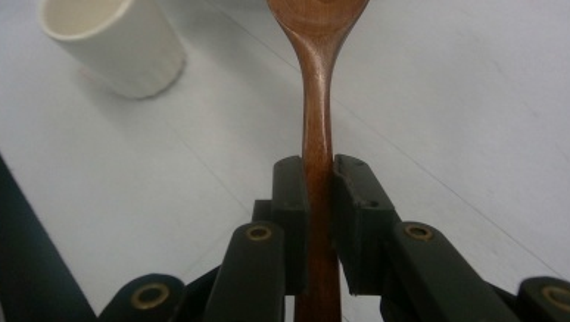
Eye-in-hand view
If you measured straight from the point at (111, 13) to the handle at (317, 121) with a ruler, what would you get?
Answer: 20.4 cm.
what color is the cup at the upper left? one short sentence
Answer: The cup is off-white.
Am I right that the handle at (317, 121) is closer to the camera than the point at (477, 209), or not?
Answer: Yep.
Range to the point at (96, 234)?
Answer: 21.1 cm.
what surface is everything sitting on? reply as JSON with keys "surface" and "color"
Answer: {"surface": "flat tabletop or panel with thin seam lines", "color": "white"}
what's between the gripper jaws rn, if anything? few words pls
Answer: handle of a wooden spoon
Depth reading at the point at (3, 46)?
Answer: 28.9 cm.
